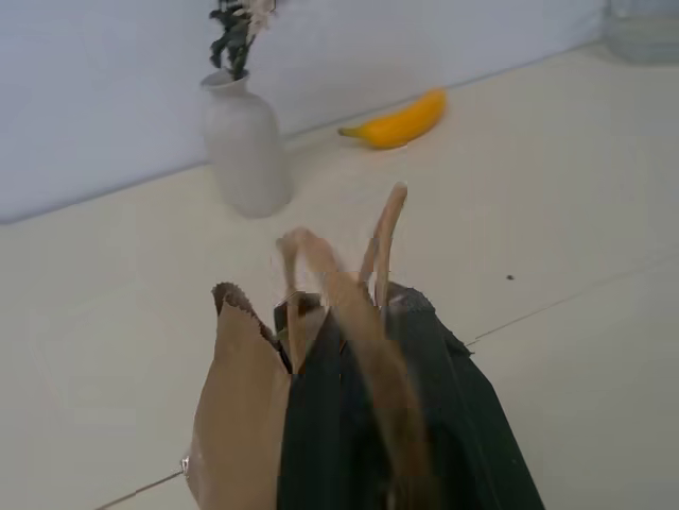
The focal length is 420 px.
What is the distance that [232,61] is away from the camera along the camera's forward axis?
0.397 m

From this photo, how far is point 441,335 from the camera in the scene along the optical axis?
0.070 m

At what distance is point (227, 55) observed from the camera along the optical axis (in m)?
0.410

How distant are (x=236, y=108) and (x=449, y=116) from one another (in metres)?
0.319

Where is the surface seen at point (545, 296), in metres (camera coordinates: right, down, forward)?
(0.162, 0.033, 0.336)

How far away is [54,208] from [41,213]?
0.018 meters

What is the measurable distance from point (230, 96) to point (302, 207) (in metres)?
0.138

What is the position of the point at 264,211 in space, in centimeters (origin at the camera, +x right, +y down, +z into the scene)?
(-8.9, -5.0, 48.1)

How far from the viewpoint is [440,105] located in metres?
0.584

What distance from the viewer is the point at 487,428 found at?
0.060 m

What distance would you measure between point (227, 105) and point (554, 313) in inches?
14.05

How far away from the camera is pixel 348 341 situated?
2.76 inches

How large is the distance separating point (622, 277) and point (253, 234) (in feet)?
1.141

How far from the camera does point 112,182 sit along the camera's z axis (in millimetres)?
596

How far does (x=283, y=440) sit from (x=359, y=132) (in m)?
0.525

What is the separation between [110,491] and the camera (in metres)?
0.277

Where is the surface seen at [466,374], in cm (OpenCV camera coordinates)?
(1.9, 1.9, 6.6)

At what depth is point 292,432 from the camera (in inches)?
2.45
